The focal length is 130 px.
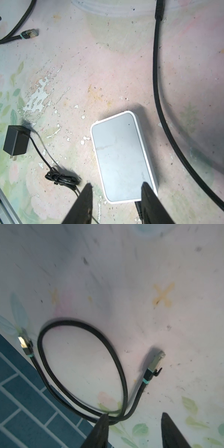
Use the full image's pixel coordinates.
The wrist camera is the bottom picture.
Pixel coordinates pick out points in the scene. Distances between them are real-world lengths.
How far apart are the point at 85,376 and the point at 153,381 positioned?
4.80 inches

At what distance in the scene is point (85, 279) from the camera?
5.93 inches

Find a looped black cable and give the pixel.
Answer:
(120, 370)

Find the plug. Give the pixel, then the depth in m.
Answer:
(156, 359), 0.134 m

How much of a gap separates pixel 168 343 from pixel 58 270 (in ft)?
0.489

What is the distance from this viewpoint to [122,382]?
18.5cm

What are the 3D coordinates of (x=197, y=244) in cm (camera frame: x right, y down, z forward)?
(6.4, -6.5, 9.0)

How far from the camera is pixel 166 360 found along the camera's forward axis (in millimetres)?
139

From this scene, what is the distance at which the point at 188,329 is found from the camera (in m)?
0.114

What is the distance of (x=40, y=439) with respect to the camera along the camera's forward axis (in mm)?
304

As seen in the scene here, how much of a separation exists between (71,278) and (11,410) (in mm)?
309

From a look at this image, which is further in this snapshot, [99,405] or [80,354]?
[99,405]

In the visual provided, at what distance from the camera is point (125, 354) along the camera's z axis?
0.542 ft

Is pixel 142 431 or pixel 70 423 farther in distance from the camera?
pixel 70 423

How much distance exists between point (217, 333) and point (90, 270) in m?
0.139

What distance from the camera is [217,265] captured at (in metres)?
0.087

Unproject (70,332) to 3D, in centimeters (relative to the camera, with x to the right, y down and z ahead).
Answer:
(-5.8, -0.4, 19.8)

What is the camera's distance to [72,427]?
348 millimetres

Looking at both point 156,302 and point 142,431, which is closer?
point 156,302
